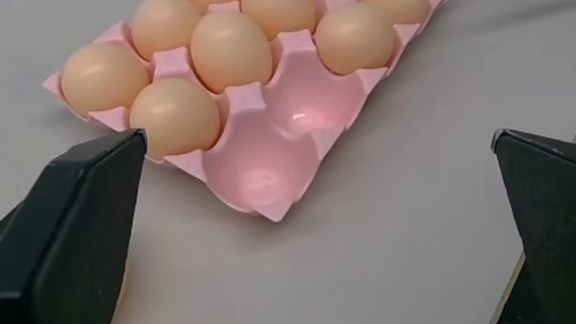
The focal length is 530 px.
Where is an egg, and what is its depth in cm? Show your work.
Location: (177, 113)
Opposite edges: (130, 126), (216, 107)
Span in pixels = sqrt((216 - 130)^2 + (126 - 107)^2) = 88 px
True span ≈ 3.8 cm
Distance = focal length * true span / span in pixels = 530 * 3.8 / 88 = 22.9 cm
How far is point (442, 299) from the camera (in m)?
0.212
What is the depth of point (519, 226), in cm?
9.4
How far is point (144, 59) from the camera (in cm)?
27.0
